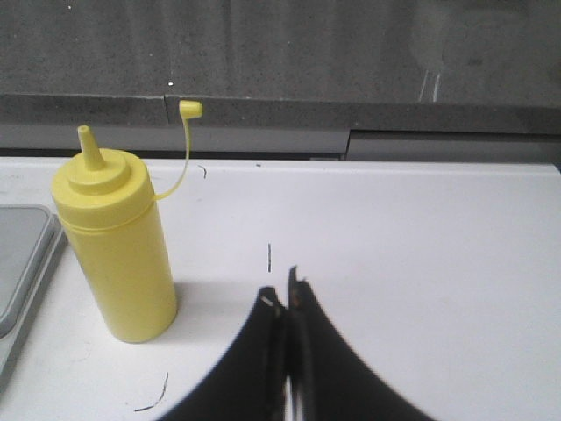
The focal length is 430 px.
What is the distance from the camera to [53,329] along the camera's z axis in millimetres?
375

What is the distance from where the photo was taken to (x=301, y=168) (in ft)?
1.838

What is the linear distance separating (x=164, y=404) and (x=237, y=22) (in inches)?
21.65

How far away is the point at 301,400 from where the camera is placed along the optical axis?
0.074m

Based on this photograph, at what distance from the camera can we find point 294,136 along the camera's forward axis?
556mm

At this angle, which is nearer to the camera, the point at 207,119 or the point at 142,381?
the point at 142,381

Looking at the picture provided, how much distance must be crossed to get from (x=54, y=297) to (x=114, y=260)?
151 mm

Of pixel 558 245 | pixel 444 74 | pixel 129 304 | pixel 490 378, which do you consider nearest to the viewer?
pixel 129 304

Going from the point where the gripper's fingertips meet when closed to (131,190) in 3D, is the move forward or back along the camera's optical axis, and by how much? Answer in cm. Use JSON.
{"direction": "forward", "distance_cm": 15.7}

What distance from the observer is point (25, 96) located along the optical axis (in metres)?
0.491

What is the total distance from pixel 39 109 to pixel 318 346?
52.4 centimetres

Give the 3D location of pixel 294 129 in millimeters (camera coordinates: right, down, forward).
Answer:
(22, -91, 550)

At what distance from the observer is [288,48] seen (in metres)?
0.608

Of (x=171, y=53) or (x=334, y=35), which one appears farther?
(x=334, y=35)

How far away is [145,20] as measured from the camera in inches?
26.01

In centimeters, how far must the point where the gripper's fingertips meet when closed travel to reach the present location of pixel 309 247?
34.5

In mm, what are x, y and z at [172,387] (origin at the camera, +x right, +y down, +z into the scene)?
(-84, 148, 345)

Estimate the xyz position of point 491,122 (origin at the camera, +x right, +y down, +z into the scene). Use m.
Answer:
(0.257, -0.094, 0.525)

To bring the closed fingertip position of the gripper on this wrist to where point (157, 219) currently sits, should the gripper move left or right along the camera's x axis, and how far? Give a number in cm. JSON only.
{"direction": "left", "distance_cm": 8.9}

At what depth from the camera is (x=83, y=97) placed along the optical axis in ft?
1.617

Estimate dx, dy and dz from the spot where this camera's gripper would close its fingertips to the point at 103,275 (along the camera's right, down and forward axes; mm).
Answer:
(-124, 21, 186)

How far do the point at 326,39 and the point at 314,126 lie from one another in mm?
184

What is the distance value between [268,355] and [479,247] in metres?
0.448

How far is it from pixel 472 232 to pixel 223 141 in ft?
1.038

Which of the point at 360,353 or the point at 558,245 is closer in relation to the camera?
the point at 360,353

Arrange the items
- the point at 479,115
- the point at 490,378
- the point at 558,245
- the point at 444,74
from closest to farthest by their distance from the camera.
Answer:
the point at 490,378
the point at 558,245
the point at 479,115
the point at 444,74

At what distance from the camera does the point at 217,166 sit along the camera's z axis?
558 mm
